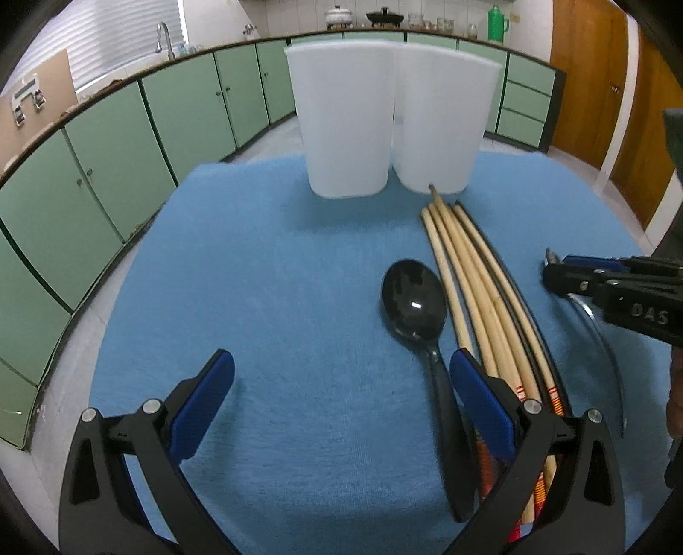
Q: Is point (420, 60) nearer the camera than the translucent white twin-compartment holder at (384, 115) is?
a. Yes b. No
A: a.
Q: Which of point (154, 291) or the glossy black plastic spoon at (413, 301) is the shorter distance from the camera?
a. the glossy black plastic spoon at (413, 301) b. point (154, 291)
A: a.
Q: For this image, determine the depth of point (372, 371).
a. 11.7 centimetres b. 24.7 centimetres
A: a.
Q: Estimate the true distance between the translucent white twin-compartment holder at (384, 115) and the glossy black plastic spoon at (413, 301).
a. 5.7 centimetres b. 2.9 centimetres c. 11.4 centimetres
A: c.
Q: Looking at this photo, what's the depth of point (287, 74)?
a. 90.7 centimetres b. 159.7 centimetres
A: b.
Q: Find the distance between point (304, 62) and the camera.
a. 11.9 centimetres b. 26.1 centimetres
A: a.
